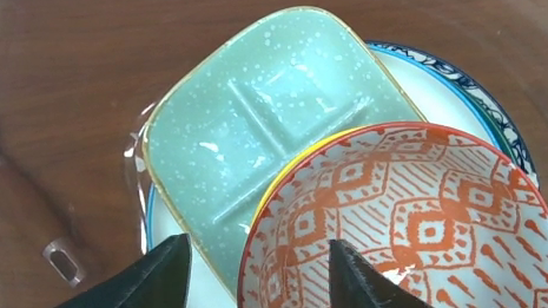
Input: By how much should the gripper move forward to bring its tips level with the pale mint squarish dish at (295, 80)?
A) 5.1 in B) 10.2 in
Output: A
Input: Do you know how far the fingertips are from the red patterned bowl at (434, 204)?
A) 3.5 in B) 7.4 in C) 1.6 in
Output: A
Input: Should the TCP slide left or right to align with the pale mint squarish dish at (295, 80)?
A) right B) left
Output: A
